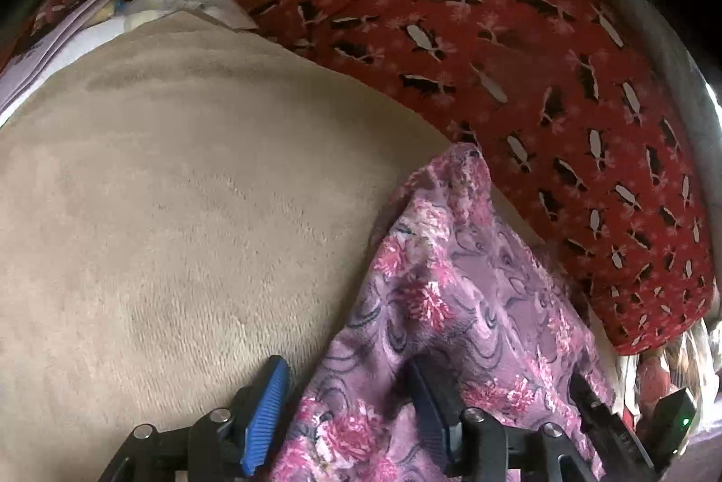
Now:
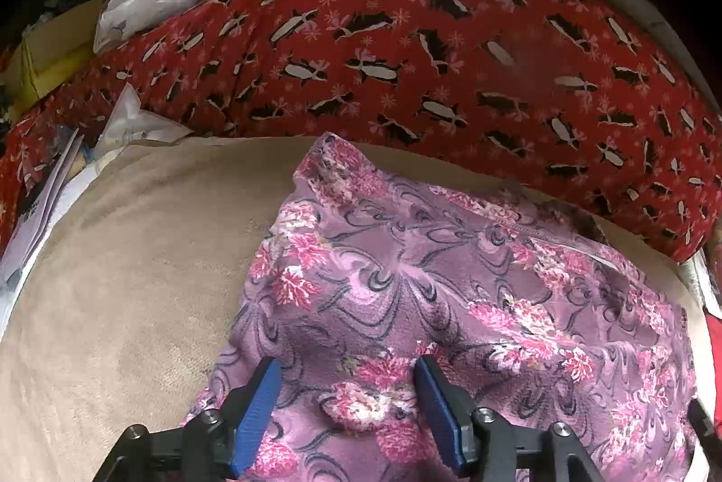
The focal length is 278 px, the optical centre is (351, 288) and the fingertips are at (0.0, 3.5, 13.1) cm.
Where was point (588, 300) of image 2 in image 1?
[568, 369]
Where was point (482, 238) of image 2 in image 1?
[536, 297]
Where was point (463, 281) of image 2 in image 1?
[524, 332]
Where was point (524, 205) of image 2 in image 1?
[556, 275]
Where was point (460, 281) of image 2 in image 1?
[522, 331]
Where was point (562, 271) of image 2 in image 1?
[567, 344]
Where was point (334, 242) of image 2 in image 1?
[452, 260]
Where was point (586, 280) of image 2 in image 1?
[574, 355]
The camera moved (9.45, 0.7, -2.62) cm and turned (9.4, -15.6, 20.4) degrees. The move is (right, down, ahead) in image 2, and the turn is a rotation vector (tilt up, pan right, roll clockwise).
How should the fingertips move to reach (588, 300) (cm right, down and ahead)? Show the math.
Match in image 1: (568, 369)
Lens distortion: too large to triangulate
Estimated depth ~ 13.9 cm
Right of the camera ~ 16.4 cm
Down from the camera ~ 0.8 cm
Offset = (right, down, depth) - fingertips = (16.4, 0.8, 13.9) - (0.0, 3.5, 13.1) = (16.4, -2.7, 0.8) cm
If I closed now, would that point be between the fingertips? no
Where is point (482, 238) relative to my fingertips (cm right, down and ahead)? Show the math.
Match in image 1: (536, 297)
Lens distortion: too large to triangulate
Estimated depth ~ 15.9 cm
Right of the camera ~ 8.3 cm
Down from the camera ~ -3.2 cm
Offset = (right, down, depth) - fingertips = (8.3, -3.2, 15.9) - (0.0, 3.5, 13.1) = (8.3, -6.7, 2.8) cm
If I closed now, would that point be between the fingertips? no
